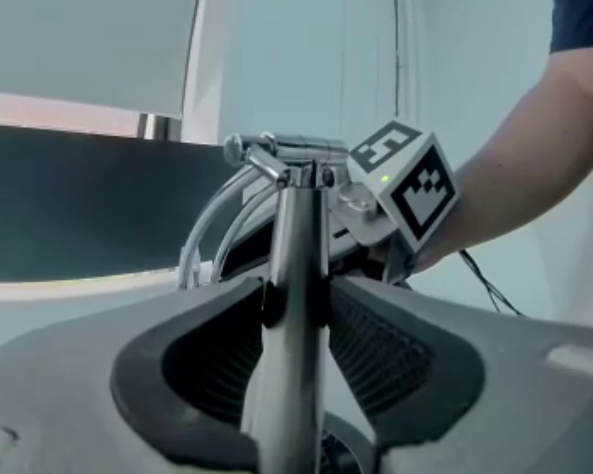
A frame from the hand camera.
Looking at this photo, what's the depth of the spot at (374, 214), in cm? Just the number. 18
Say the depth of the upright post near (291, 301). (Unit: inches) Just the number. 5
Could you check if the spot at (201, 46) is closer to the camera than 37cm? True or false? false
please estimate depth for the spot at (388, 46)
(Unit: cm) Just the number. 104
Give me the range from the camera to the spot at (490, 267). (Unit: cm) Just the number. 121
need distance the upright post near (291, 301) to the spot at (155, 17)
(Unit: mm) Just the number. 816
